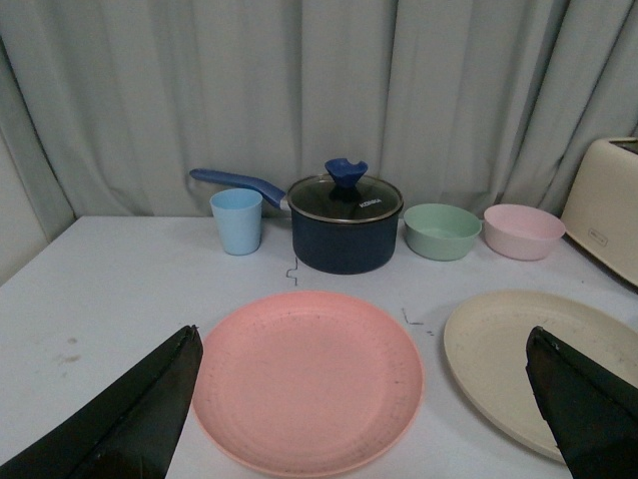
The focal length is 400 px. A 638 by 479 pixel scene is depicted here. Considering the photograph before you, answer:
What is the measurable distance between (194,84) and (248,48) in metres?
0.097

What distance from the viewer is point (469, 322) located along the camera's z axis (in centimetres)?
46.9

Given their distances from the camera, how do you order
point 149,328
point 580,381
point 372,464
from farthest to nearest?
1. point 149,328
2. point 372,464
3. point 580,381

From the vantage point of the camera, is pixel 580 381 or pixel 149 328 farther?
pixel 149 328

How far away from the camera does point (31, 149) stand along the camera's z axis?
597mm

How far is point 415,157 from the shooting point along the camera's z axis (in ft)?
2.070

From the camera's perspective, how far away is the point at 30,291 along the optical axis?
1.762ft

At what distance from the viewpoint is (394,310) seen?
1.669 feet

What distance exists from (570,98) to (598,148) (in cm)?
9.0

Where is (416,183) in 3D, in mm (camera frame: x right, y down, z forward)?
(159, -91, 658)

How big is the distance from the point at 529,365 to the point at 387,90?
21.06 inches

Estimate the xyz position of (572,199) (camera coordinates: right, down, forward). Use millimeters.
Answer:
(414, -65, 649)

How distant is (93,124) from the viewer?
23.85 inches

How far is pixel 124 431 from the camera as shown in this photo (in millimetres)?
68

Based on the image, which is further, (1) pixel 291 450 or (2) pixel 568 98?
(2) pixel 568 98

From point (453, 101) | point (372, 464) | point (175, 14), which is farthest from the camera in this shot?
point (453, 101)

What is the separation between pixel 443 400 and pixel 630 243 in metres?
0.370

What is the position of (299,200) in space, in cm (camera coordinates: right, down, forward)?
(-2.7, -5.4, 56.5)

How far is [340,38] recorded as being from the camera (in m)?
0.529

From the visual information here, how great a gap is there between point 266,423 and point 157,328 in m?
0.197

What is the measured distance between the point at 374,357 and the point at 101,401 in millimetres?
382

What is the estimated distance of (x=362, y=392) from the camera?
39.1 cm

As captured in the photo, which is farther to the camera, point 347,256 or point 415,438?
point 347,256
